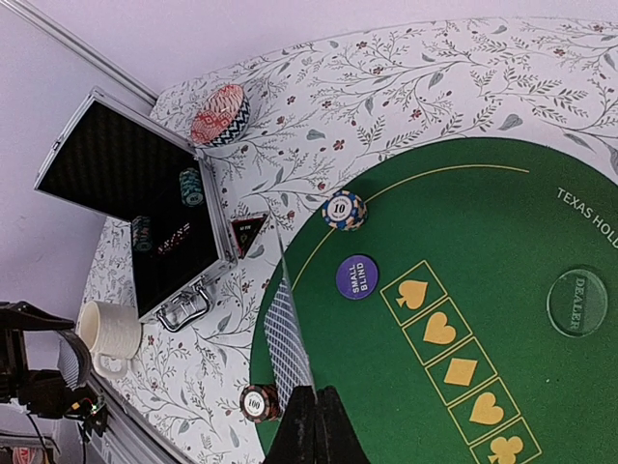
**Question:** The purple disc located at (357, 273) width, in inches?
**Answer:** approximately 1.8 inches

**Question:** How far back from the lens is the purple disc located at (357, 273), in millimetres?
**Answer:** approximately 339 millimetres

